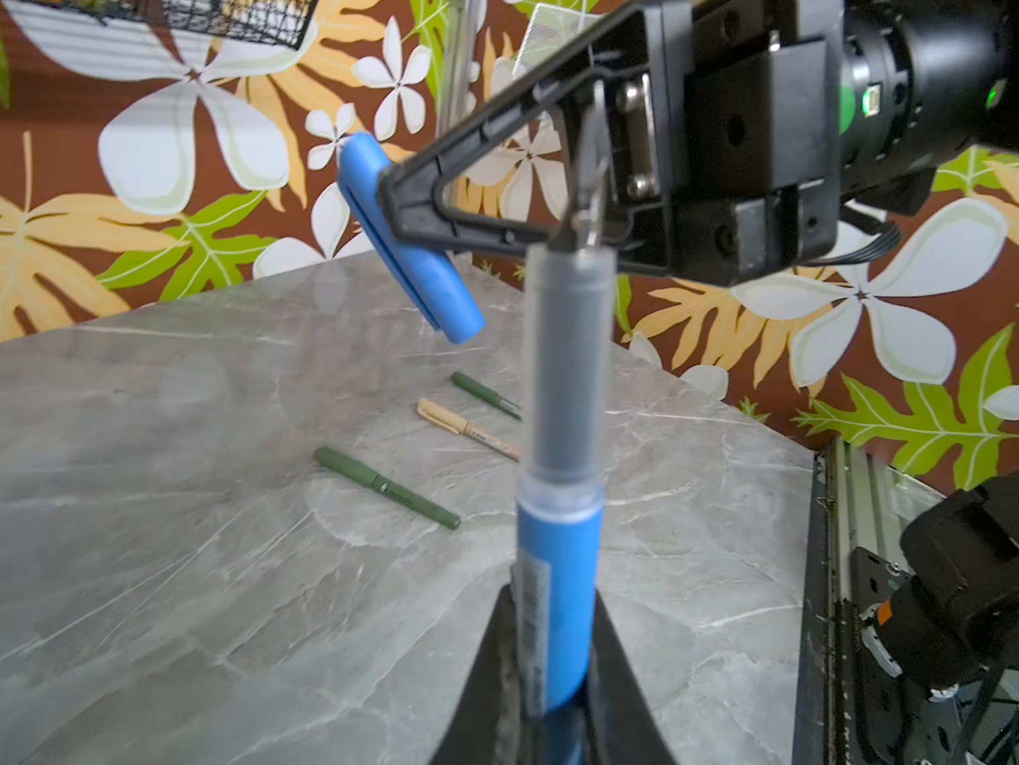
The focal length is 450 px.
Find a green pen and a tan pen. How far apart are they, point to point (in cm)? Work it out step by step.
Green pen: at (335, 461), depth ≈ 38.6 cm
Tan pen: at (452, 422), depth ≈ 46.3 cm
Gap in the image plane ≈ 8.6 cm
Depth gap = 46.3 - 38.6 = 7.7 cm
Straight-line distance = √(gap in the image plane² + depth gap²) = √(8.6² + 7.7²) = 11.5 cm
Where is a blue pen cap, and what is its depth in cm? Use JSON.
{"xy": [425, 271], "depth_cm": 12.7}
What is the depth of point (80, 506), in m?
0.315
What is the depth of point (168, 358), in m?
0.442
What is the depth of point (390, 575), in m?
0.332
